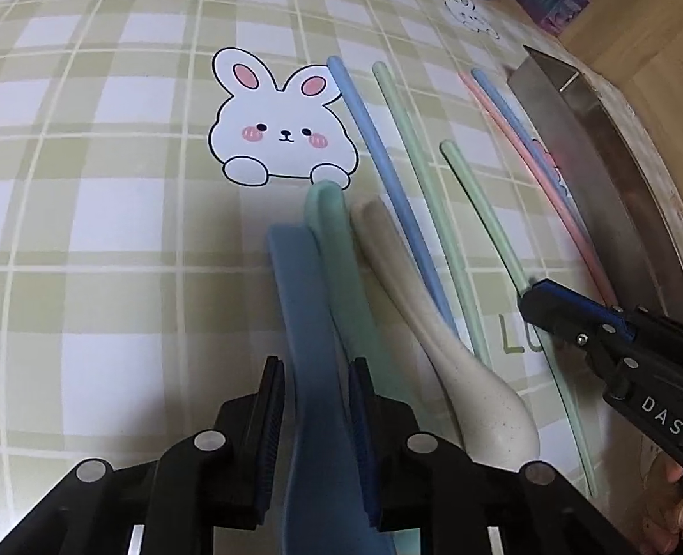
what is distance of the blue chopstick located at [384, 173] to the camera
Answer in centimetres. -> 18.4 centimeters
hey which is further back, the checked counter located at [29, 225] or the beige spoon located at [436, 346] -> the beige spoon
For the log: distance between the checked counter located at [29, 225] and the green spoon located at [339, 263], in centimetres? -> 12.0 centimeters
Of point [360, 383] and the green chopstick located at [482, 212], which sits deeper in the scene? -> the green chopstick located at [482, 212]
Out of the green spoon located at [339, 263] and point [306, 354], which one is the farther away? -> the green spoon located at [339, 263]
What's the distance from my viewpoint to the blue spoon located at [317, 417], in centimetres? -> 11.6 centimeters
I want to know how far point [219, 430] is from the camera. Answer in centimetres. -> 8.4 centimeters
